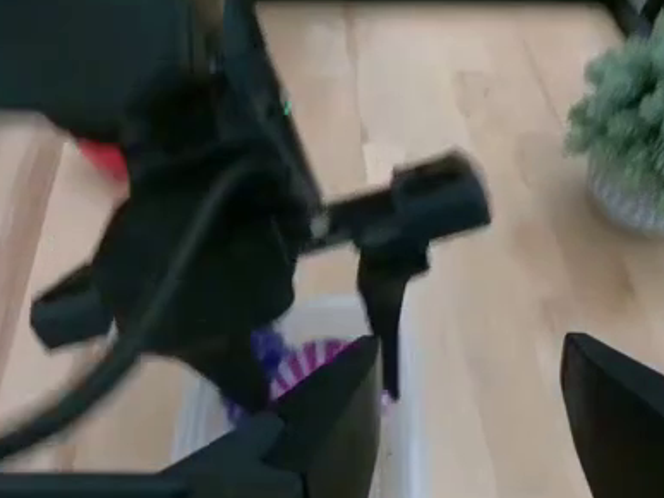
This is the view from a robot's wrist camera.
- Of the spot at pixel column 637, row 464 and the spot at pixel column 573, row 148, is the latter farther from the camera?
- Yes
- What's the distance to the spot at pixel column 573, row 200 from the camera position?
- About 43.2cm
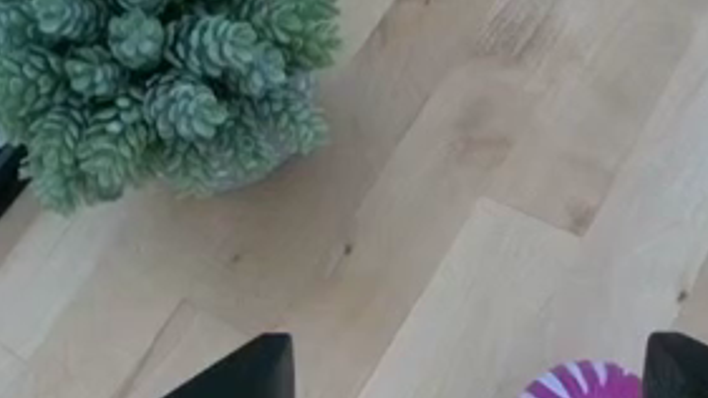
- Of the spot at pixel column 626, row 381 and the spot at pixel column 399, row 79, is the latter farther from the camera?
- Yes
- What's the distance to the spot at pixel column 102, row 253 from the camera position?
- About 38.0cm
